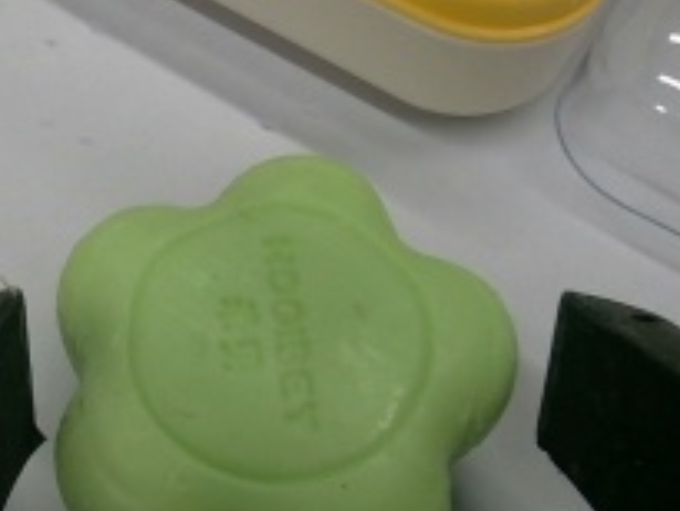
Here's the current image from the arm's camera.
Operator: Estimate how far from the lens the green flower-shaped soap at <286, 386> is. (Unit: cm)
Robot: Close to 8.8 cm.
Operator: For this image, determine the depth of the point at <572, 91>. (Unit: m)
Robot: It's 0.166 m away.
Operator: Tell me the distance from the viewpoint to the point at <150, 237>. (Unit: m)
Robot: The camera is 0.097 m from the point at <150, 237>.
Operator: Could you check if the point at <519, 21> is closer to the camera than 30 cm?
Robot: Yes.
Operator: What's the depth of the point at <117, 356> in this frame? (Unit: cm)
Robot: The depth is 8.9 cm.
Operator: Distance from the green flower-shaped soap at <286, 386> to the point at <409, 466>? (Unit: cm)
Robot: I get 1.7 cm.
